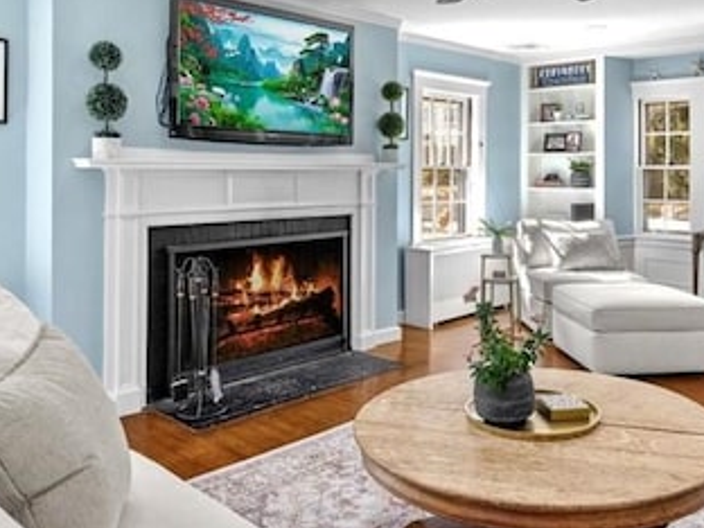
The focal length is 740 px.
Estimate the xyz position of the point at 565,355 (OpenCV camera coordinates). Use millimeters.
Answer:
(1458, 615, 4965)

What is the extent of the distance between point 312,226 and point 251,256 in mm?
465

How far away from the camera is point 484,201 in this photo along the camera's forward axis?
6.64m

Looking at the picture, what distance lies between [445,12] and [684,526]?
3615 mm

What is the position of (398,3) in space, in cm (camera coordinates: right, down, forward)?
(31, -172, 473)

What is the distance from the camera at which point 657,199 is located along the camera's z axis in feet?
21.5

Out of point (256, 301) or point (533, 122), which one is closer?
point (256, 301)

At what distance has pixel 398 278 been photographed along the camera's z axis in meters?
5.82

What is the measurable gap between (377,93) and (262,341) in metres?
1.91

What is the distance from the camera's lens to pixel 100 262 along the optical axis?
4.01 metres

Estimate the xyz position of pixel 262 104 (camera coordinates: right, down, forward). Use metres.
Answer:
(-0.53, -0.98, 4.54)

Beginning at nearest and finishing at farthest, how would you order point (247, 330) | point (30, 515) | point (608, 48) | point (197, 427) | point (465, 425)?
point (30, 515) < point (465, 425) < point (197, 427) < point (247, 330) < point (608, 48)

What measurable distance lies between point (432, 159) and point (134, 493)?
4727mm

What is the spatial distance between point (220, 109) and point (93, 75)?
715mm

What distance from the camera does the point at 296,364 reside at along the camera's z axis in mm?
4792

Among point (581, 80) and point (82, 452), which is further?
point (581, 80)

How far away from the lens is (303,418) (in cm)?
389

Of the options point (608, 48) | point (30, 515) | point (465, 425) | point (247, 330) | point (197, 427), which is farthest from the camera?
point (608, 48)

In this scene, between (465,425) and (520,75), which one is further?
(520,75)

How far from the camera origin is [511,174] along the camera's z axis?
272 inches

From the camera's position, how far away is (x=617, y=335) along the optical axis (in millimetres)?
4362

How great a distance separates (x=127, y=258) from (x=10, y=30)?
1301 millimetres

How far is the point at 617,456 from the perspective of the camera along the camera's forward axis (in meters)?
2.14
